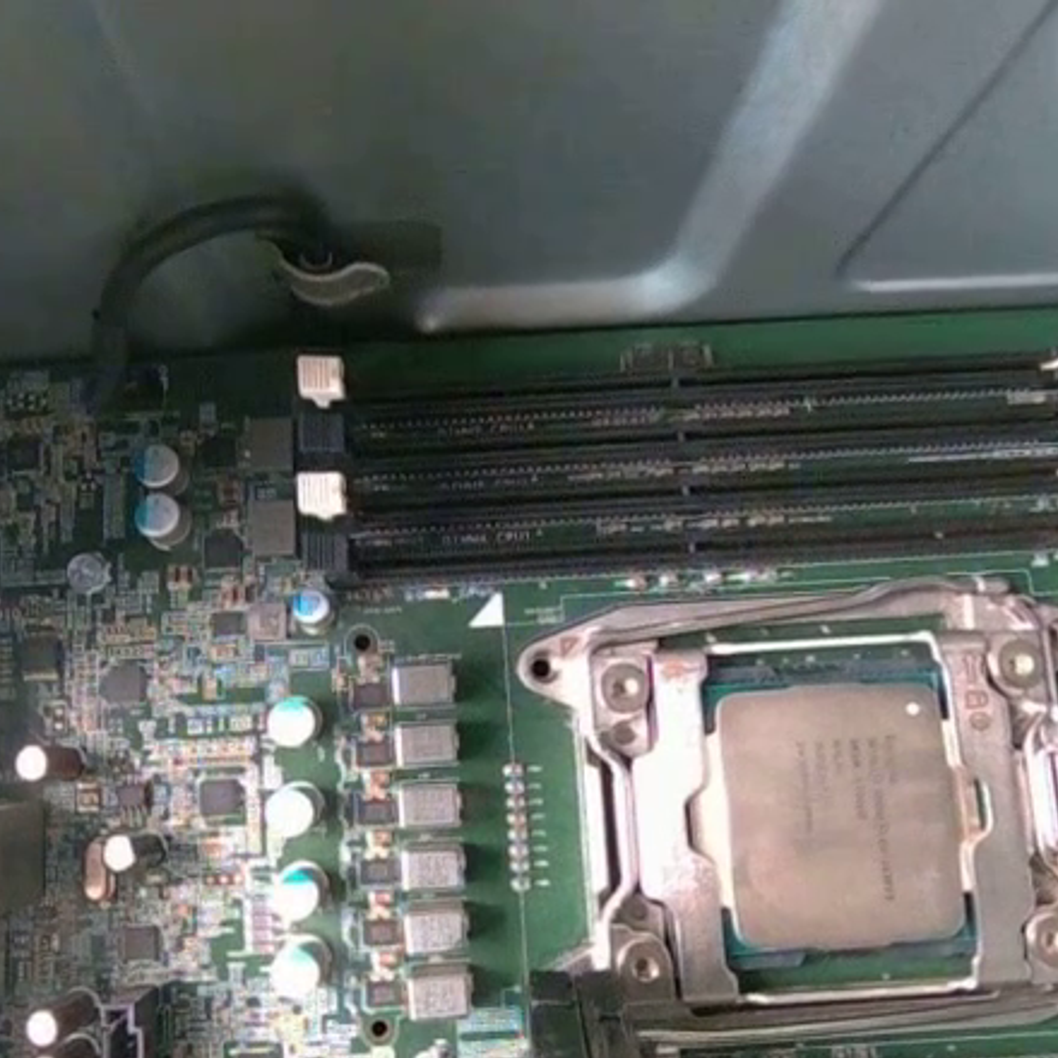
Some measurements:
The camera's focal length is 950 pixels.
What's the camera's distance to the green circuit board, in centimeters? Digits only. 17.0
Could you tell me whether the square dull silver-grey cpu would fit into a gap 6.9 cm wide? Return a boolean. true
